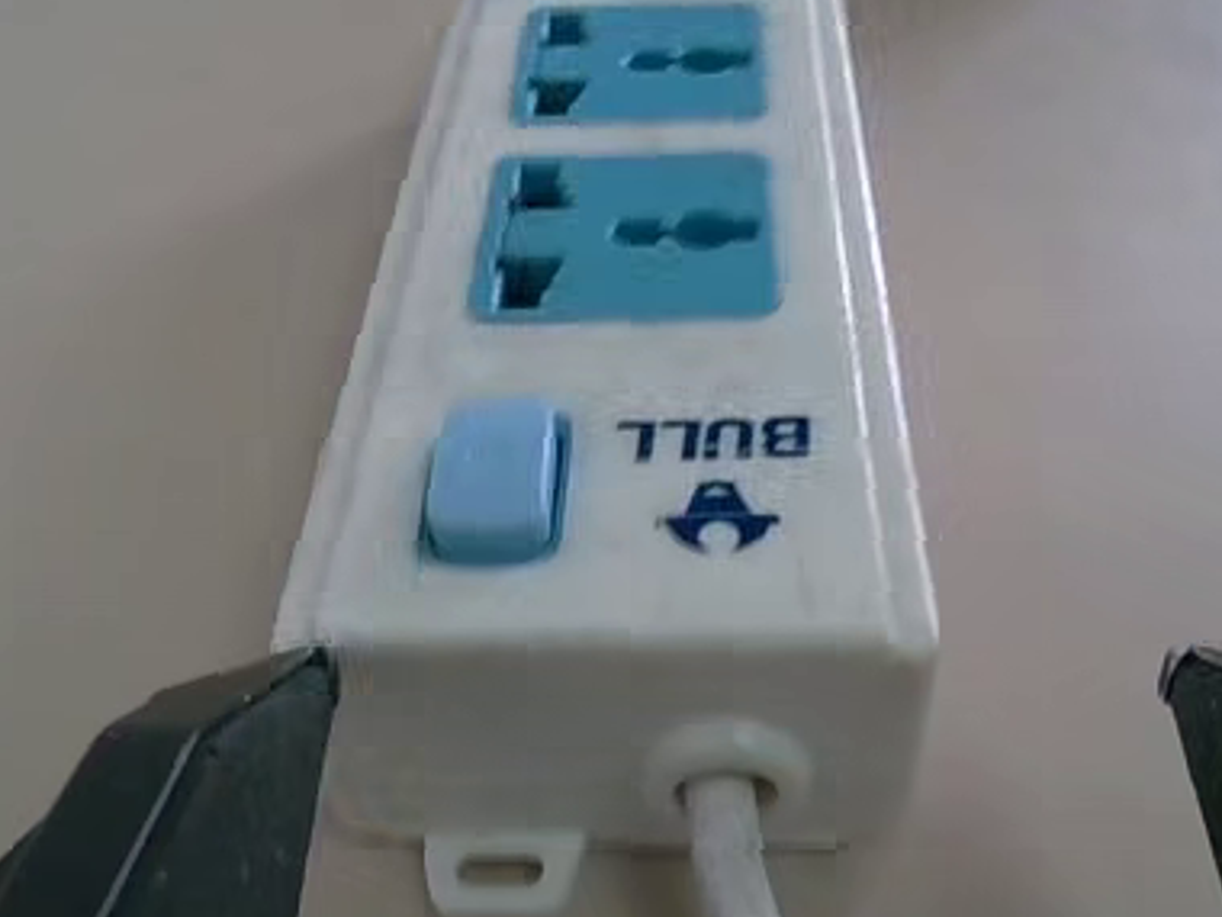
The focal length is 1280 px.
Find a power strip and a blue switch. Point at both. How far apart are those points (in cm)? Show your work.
Power strip: at (612, 567), depth ~ 11.2 cm
Blue switch: at (496, 461), depth ~ 11.6 cm
Gap across the image ~ 1.4 cm
Depth gap = 11.6 - 11.2 = 0.4 cm
Straight-line distance = sqrt(gap across the image**2 + depth gap**2) = sqrt(1.4**2 + 0.4**2) = 1.5 cm
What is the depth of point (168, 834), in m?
0.07
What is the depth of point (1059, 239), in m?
0.20
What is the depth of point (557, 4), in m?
0.18
